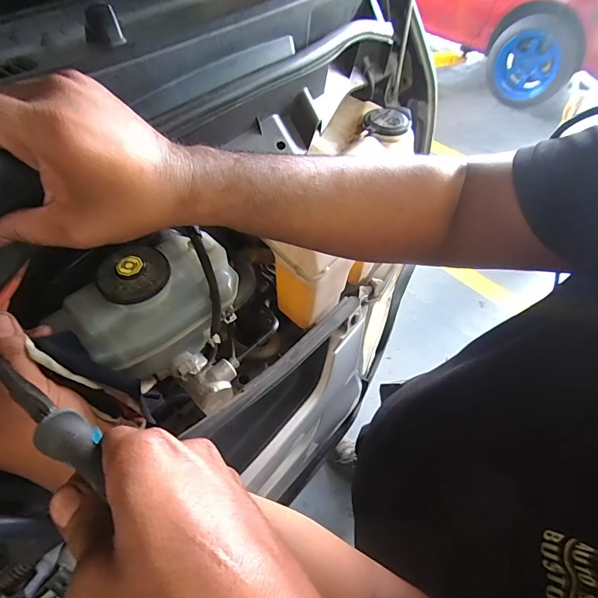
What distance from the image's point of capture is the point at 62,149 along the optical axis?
183 millimetres

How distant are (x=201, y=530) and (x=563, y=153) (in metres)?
0.34

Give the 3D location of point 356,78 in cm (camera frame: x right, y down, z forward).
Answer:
(7.7, -29.6, 50.6)

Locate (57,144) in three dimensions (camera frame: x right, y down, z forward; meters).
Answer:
(-0.116, -0.075, 0.181)

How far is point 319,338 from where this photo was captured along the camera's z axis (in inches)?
18.36

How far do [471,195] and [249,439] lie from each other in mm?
401

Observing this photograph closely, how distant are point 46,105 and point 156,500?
0.599 ft

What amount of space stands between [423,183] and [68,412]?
11.41 inches

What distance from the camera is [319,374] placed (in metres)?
0.53

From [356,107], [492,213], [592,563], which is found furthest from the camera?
[356,107]

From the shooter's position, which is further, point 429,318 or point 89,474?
point 429,318

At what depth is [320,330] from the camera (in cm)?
47.3

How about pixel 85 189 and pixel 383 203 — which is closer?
pixel 85 189

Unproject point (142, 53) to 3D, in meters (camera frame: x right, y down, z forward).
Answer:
(-0.112, -0.176, 0.269)

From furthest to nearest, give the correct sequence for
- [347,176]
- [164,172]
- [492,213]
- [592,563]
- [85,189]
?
1. [492,213]
2. [347,176]
3. [164,172]
4. [85,189]
5. [592,563]

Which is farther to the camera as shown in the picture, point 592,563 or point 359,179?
point 359,179

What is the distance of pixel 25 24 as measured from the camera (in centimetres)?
27.7

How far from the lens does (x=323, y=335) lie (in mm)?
471

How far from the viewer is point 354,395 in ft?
2.34

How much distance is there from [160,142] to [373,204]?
0.515 ft

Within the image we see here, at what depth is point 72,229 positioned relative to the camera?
0.22 metres

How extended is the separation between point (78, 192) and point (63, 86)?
0.05 meters

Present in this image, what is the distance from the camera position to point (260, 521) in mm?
159
